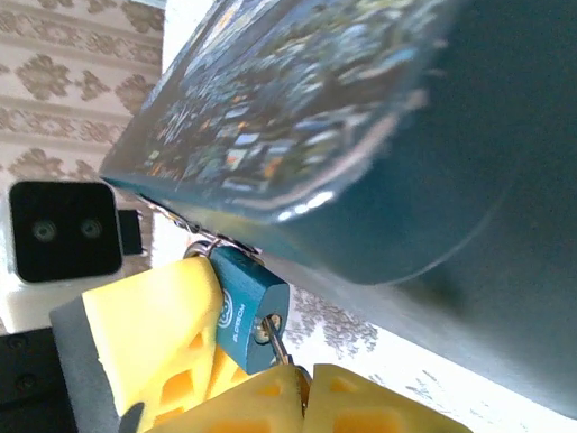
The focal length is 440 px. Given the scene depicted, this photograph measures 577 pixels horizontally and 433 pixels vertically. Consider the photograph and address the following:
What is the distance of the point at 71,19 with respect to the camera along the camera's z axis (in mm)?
679

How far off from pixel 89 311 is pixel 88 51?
691 millimetres

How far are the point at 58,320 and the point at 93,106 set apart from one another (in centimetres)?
63.7

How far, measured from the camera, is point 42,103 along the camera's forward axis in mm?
657

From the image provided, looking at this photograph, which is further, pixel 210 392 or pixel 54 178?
pixel 54 178

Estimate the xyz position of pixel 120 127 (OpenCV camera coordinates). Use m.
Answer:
(-0.271, -0.144, 0.711)

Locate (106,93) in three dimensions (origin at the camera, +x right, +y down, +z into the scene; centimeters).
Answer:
(-29.1, -19.6, 70.1)

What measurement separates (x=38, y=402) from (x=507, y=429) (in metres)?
0.157

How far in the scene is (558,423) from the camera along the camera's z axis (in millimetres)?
135

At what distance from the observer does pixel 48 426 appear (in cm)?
13.6

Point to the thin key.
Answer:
(280,347)

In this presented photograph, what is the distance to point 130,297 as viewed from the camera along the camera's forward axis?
0.374ft

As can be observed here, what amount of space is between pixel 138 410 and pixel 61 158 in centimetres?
65.6

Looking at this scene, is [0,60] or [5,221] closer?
[5,221]

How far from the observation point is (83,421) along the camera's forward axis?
12.4 cm

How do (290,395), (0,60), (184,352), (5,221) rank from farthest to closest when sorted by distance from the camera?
(0,60) > (5,221) > (184,352) > (290,395)

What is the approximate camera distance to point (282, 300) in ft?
0.365

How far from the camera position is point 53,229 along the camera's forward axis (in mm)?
170

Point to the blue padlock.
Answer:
[245, 311]
